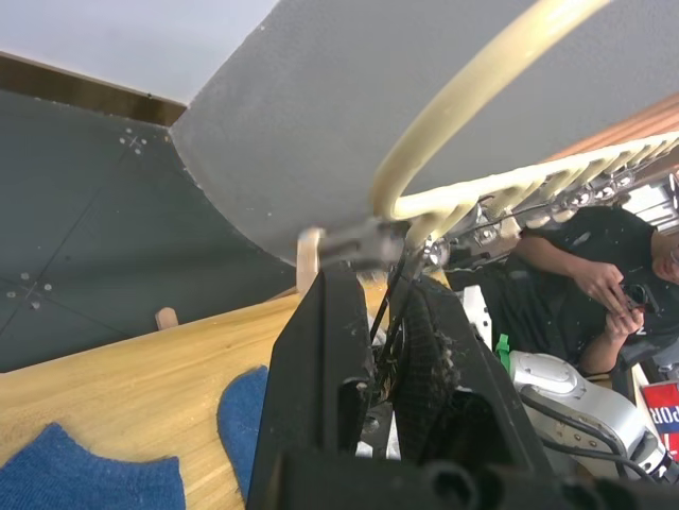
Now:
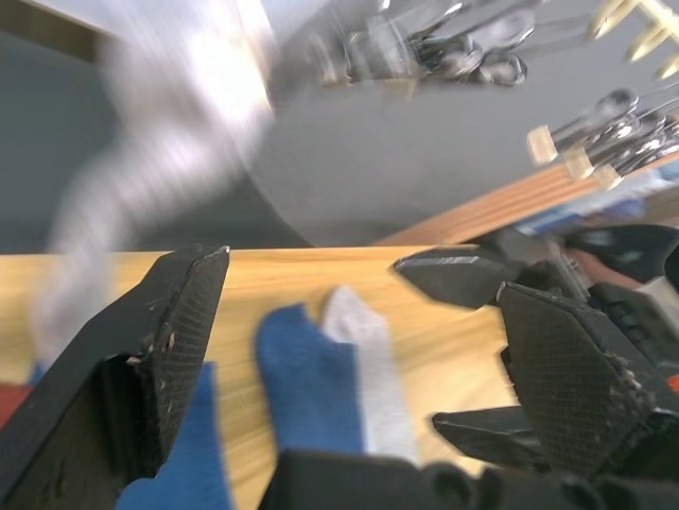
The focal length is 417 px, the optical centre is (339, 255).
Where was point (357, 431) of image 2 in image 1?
hidden
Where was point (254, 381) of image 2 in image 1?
[219, 462]
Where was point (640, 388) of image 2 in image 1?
on the gripper
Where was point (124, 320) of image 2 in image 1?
on the gripper
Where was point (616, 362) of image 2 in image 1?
on the gripper
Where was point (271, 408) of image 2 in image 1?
[241, 487]
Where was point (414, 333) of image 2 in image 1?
hidden
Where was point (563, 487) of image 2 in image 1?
on the gripper
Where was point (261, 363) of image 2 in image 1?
[227, 441]
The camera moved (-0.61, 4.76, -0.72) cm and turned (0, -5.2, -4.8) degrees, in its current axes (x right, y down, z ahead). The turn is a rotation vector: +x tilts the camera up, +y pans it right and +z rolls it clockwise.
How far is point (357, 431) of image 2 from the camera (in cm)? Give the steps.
Same point in image 1: hidden, so can't triangulate
Estimated depth ≈ 35.0 cm
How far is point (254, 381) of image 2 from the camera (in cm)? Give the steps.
Same point in image 1: (219, 462)
Lens distortion: small
Corrected for the turn = (219, 462) rotated by (0, 5.2, 4.8) degrees = (243, 448)
Shift in y = 448 - 381 = 67 px
Pixels from centre = 448 - 255 = 193 px
Depth = (focal length · move down - pixels from centre · move ahead) / shift = (417 · 4.76 - 193 · (-0.72)) / 67 = (1984.92 - (-138.96)) / 67 = 2123.88 / 67 = 31.7 cm
